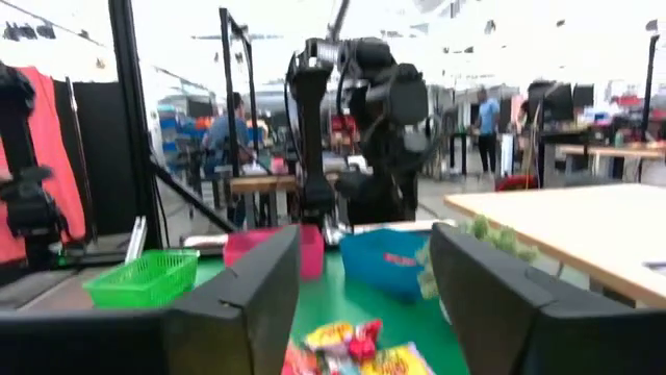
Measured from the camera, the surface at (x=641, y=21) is 384.7 centimeters away.
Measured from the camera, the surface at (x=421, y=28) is 445.7 centimeters away.
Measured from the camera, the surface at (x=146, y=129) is 72.5 centimeters away.
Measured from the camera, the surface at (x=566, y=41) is 413.5 centimeters away.
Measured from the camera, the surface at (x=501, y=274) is 7.1 centimeters away.
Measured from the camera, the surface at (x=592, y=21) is 400.6 centimeters away.
